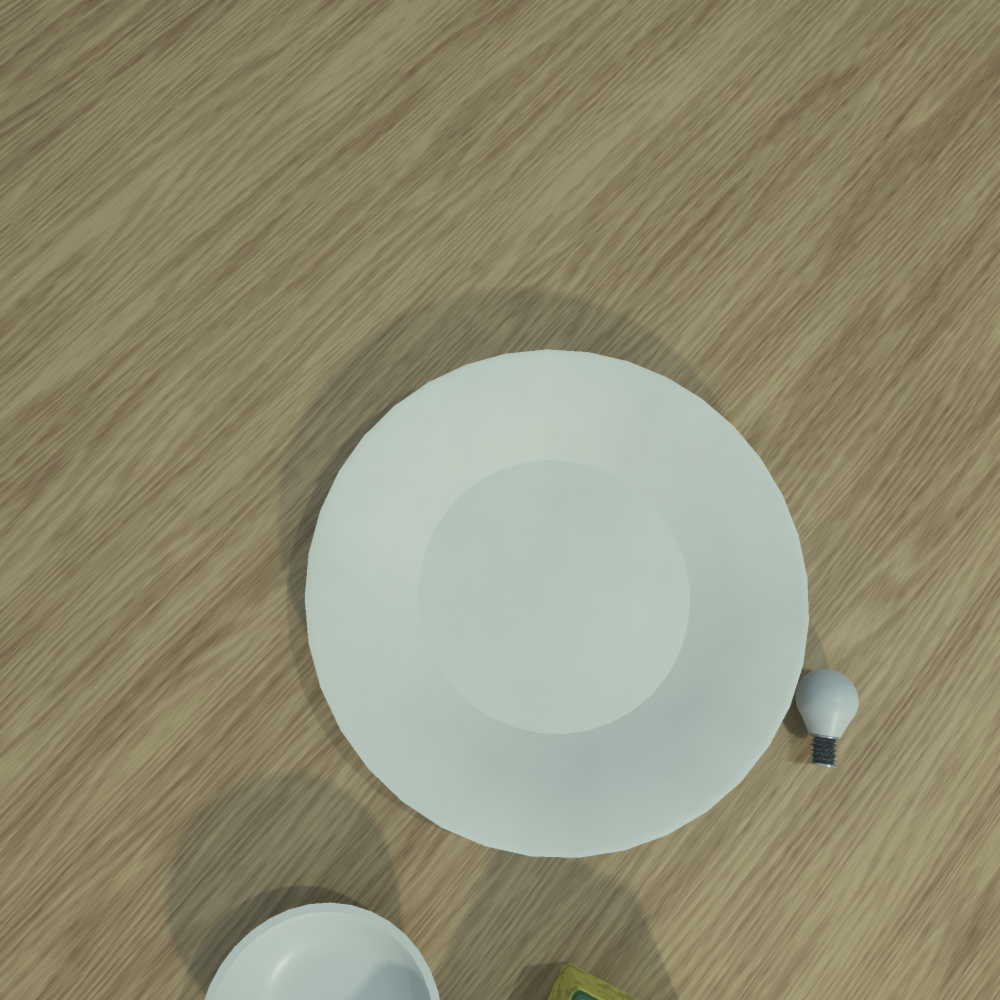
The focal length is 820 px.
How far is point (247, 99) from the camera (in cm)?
39.3
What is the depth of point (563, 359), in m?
0.35
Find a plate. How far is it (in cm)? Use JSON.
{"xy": [557, 603], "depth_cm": 34.8}
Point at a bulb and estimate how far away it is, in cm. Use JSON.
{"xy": [826, 711], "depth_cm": 32.8}
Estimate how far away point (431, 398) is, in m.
0.34
